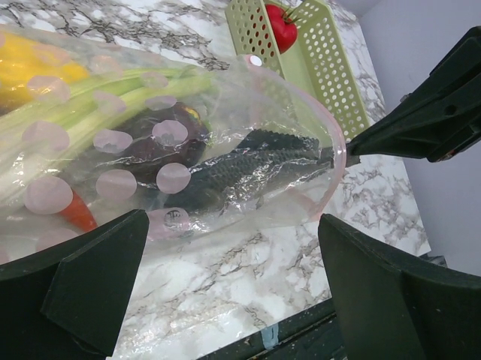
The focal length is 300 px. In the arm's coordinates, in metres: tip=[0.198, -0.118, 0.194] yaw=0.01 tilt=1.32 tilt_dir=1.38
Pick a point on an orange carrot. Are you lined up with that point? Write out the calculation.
Orange carrot: at (77, 214)
Where the gripper would land if it went straight down: (120, 259)
Gap right in the image ≈ -0.053 m
Gap up in the image ≈ 0.022 m
Image right, in the arm's axes = (cos(yaw), sin(yaw)) = (cos(0.01), sin(0.01)) = (1.000, 0.010)
Image up, in the arm's axes = (-sin(yaw), cos(yaw)) = (-0.010, 1.000)
Move = gap right × image right + gap up × image up = -0.053 × (1.000, 0.010) + 0.022 × (-0.010, 1.000) = (-0.053, 0.021) m
Target = tip + move = (0.198, -0.118) + (-0.053, 0.021) = (0.145, -0.097) m
Length of the move = √((-0.053)² + 0.021²) = 0.057 m
Lined up (within 0.02 m)? 0.057 ≥ 0.02, so no
